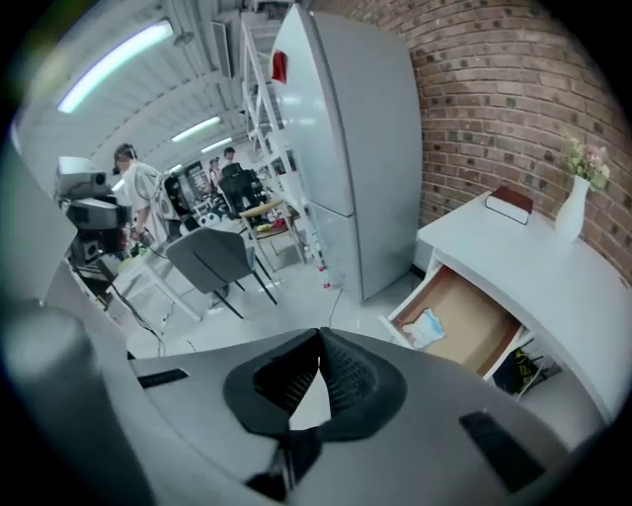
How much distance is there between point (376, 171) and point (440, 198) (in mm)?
566

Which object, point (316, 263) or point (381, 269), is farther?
point (316, 263)

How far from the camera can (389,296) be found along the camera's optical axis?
1.127 meters

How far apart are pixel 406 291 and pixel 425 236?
38.51 inches

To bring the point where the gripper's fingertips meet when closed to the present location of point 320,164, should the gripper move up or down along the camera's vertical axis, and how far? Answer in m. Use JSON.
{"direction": "up", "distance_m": 0.459}

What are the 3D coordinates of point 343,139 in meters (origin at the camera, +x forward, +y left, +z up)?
(0.485, -0.099, 0.412)

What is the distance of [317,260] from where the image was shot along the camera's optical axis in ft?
5.008

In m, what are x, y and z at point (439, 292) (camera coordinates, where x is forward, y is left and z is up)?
(0.445, -0.449, -0.155)

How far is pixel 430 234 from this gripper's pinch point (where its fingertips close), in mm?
410

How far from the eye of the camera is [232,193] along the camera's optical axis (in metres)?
2.114

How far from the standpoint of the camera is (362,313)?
3.527ft

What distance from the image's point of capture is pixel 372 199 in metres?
0.675

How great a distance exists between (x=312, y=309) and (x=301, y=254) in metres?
0.660

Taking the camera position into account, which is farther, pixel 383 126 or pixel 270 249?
pixel 270 249

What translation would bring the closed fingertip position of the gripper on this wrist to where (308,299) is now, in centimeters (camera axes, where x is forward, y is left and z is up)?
(119.3, 6.7, -40.0)

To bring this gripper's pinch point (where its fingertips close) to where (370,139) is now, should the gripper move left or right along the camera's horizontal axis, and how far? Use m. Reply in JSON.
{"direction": "right", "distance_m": 0.234}

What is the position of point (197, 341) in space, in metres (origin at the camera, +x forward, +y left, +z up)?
(1.131, 1.199, -0.929)

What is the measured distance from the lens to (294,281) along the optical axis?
1.515m

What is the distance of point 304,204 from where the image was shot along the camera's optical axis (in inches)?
47.28

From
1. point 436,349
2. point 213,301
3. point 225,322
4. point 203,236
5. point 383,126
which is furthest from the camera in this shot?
point 213,301

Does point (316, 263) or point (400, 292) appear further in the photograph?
point (316, 263)

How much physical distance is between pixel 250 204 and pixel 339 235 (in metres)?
2.068

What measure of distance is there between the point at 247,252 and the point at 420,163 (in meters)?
1.357

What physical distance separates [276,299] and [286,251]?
2.419ft

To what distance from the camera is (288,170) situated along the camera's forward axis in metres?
1.024

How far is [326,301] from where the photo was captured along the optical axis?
1240mm

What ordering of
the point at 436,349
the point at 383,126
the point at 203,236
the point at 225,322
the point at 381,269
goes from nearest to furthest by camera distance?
1. the point at 436,349
2. the point at 383,126
3. the point at 203,236
4. the point at 381,269
5. the point at 225,322
